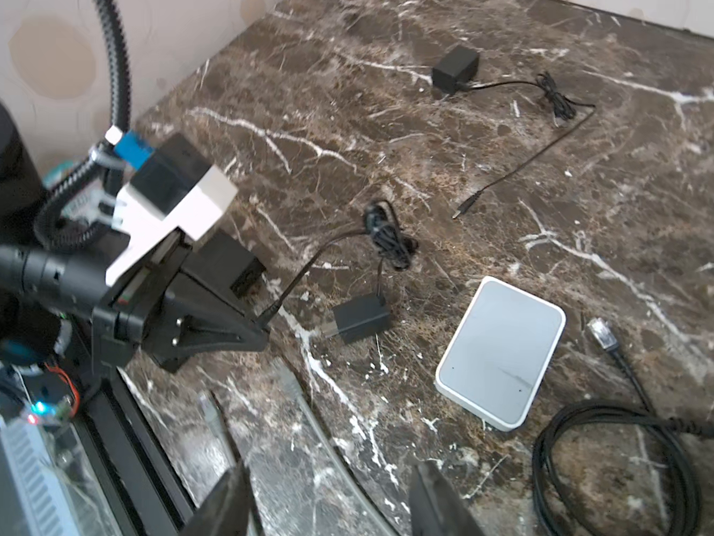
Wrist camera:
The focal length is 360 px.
<question>In this photo, does point <368, 324> lie less than 800 mm from the point the shot was taken from? Return a boolean.</question>
<answer>True</answer>
<question>Which is closer: point <448, 187>, point <586, 317>?</question>
<answer>Point <586, 317> is nearer the lens.</answer>
<question>How far apart, point to point, are point <519, 60> and point <194, 397>? No need to be exact.</question>
<answer>I'd say 534 mm.</answer>
<question>What is the depth value of point <346, 439>? No need to be exact.</question>
<answer>Somewhere near 305 mm.</answer>
